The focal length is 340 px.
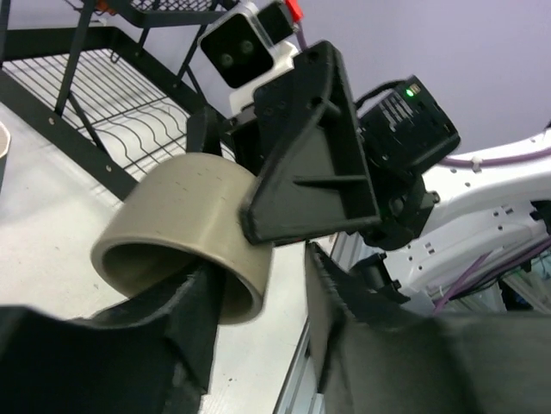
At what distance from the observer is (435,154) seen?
24.0 cm

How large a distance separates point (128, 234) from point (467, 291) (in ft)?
2.37

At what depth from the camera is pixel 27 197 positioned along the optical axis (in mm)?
406

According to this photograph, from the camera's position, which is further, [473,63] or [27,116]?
[473,63]

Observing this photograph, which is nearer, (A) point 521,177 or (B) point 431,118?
(B) point 431,118

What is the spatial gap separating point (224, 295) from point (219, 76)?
711mm

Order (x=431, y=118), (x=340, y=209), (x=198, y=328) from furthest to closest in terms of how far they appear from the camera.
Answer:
(x=431, y=118)
(x=340, y=209)
(x=198, y=328)

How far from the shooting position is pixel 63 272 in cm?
37.9

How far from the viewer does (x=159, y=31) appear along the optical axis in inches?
29.48

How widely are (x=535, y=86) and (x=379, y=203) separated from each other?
0.51 m

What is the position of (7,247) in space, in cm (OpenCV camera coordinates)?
(-29.8, 4.2, 36.1)

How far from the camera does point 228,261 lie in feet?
0.34

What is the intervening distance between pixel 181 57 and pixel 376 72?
17.22 inches

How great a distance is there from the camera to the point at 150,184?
0.390ft

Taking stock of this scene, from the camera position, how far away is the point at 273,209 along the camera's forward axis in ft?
0.40

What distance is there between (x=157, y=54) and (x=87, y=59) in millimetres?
197

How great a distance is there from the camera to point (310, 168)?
0.15 meters

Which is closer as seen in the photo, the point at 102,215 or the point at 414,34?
the point at 102,215

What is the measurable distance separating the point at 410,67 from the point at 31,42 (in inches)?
24.98

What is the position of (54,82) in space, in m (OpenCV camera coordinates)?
(-0.361, -0.203, 0.529)

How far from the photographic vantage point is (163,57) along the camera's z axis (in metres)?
0.78

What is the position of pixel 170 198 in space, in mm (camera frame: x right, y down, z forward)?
(-36, -4, 110)

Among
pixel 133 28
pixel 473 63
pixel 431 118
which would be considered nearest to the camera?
pixel 431 118
